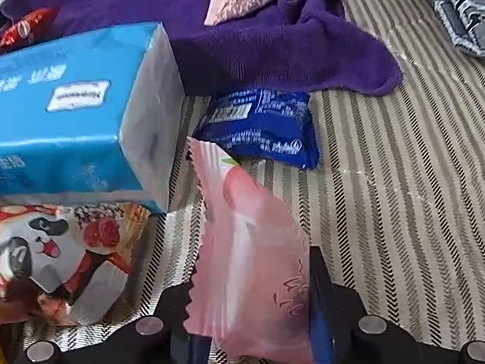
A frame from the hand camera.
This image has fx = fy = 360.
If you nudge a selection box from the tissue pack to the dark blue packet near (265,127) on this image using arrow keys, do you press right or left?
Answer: right
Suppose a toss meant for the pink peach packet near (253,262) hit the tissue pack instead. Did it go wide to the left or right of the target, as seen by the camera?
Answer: left
